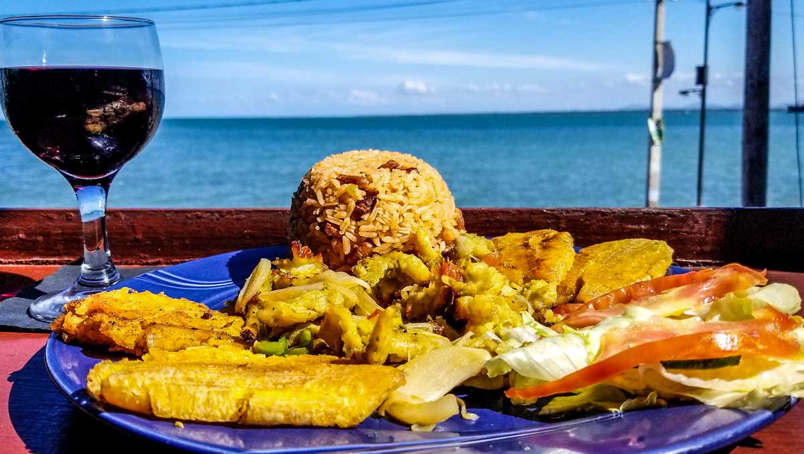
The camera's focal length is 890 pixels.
[request] Please identify which of pixel (244, 385) and the sliced onion at (252, 284) is nearest the camera.
[reply] Pixel (244, 385).
[request] What's nearer the camera in this picture, the tomato slice at (667, 294) or the cucumber slice at (702, 363)?
[reply] The cucumber slice.
[request] Please tell me the depth of the mound of rice at (372, 206) as seen from the camera.
[reply] ~48.1 cm.
